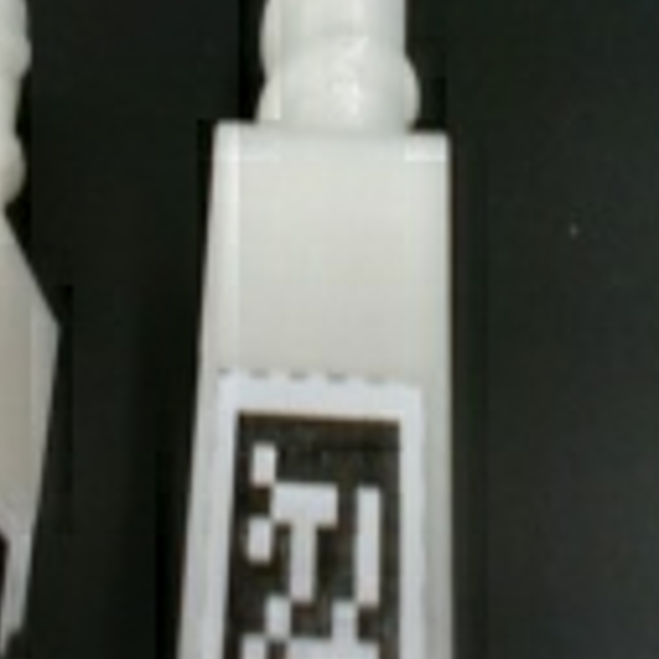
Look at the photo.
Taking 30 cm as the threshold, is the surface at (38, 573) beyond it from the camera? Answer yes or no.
No.
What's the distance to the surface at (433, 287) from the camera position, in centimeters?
Approx. 9.9 cm.
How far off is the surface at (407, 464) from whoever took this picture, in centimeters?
Approx. 9.5 cm.
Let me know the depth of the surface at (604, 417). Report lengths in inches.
Approx. 5.0 in.
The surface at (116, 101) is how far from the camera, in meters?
Approx. 0.142 m.
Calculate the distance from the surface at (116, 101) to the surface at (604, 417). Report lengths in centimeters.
Approx. 8.6 cm.
